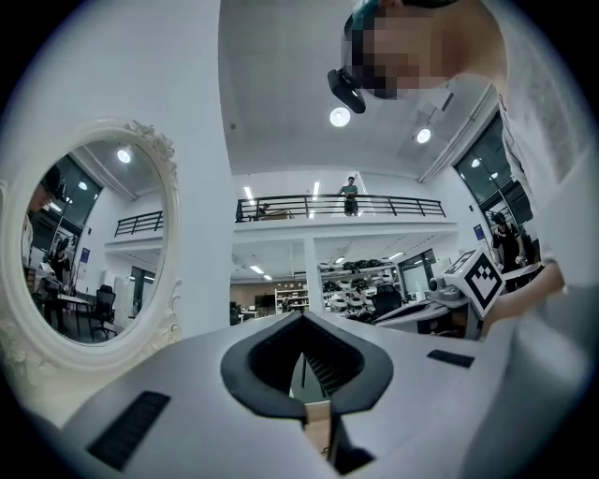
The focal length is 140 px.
Operator: How far is the surface at (410, 224) to the surface at (401, 127)?
1. 2 ft
2. 9 ft
3. 4 ft
4. 1 ft
Robot: 2.
Operator: How far does the surface at (299, 210) lie from the point of view of this shot?
1. 12 ft
2. 21 ft
Robot: 1.
Operator: How far off is the surface at (416, 223) from the surface at (299, 210)?
1. 20 ft
2. 10 ft
Robot: 2.
